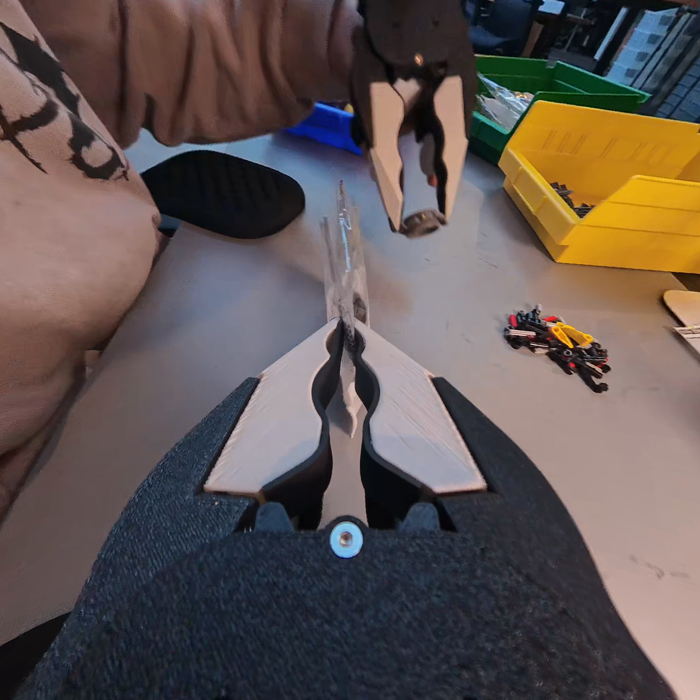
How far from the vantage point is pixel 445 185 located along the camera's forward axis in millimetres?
248

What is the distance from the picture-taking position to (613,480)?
0.20m

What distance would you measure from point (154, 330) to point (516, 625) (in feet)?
0.85

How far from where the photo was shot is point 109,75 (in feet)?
0.85

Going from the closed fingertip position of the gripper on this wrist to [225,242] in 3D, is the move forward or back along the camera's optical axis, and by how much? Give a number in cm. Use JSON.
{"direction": "forward", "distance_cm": 14.6}

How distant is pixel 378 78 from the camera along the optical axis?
0.22 meters

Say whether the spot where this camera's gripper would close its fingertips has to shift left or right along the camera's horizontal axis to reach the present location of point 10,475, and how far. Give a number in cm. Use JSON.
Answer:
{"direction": "left", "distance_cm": 17.9}

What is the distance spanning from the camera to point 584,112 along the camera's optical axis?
38.5 centimetres

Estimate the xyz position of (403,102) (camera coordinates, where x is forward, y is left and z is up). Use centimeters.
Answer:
(22.4, -4.1, 18.8)

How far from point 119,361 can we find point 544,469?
30.1 cm

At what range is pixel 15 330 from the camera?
0.490 ft

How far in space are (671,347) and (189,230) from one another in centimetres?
48.9

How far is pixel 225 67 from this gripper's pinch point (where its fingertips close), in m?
0.29

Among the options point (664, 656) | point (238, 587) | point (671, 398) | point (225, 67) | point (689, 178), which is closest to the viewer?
point (238, 587)

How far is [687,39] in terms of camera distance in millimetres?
3466

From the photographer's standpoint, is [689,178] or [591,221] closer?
[591,221]

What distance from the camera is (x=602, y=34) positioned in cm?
433.4

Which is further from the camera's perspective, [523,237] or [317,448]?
[523,237]

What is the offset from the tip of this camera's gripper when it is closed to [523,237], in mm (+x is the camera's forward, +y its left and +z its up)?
(219, -220, 127)

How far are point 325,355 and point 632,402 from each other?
0.897 feet

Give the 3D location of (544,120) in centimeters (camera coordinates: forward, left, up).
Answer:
(39.1, -26.0, 30.5)

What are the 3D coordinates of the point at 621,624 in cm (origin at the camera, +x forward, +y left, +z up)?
(4.6, -4.2, -4.3)

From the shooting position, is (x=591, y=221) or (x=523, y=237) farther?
(x=523, y=237)

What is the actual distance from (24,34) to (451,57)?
28.1 cm

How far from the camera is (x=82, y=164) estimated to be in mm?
205

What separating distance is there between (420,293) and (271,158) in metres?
0.31

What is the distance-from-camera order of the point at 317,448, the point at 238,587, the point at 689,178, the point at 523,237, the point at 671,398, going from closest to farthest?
1. the point at 238,587
2. the point at 317,448
3. the point at 671,398
4. the point at 523,237
5. the point at 689,178
